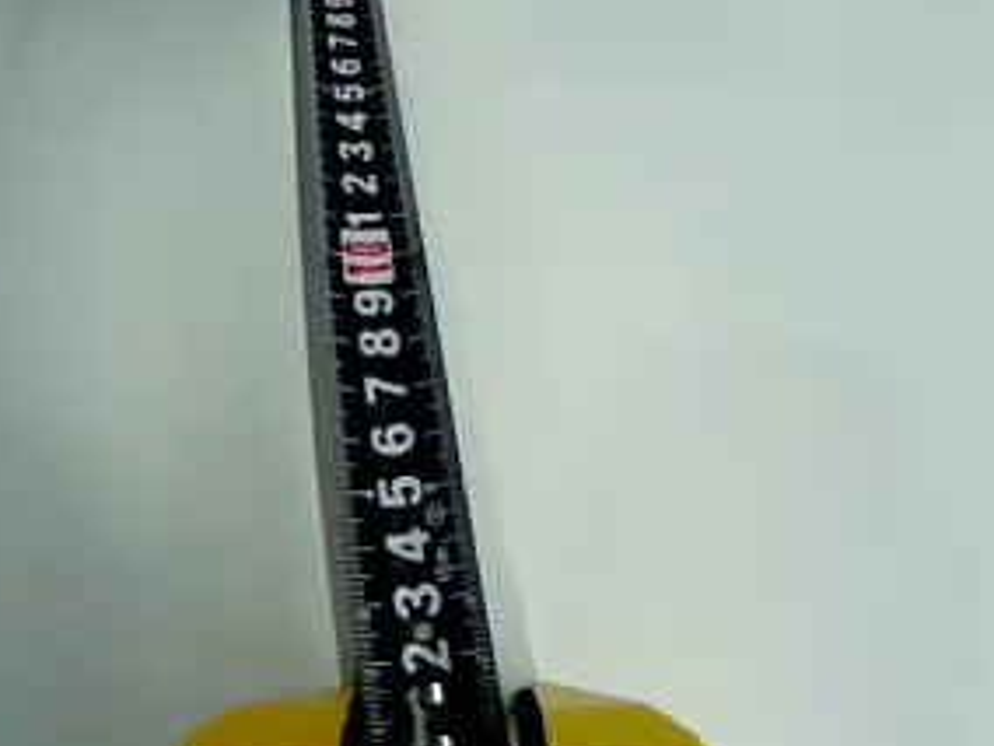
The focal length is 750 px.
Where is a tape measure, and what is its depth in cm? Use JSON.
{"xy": [418, 639], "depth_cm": 12.0}
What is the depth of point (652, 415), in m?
0.148
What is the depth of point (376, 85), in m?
0.176
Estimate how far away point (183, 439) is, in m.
0.147
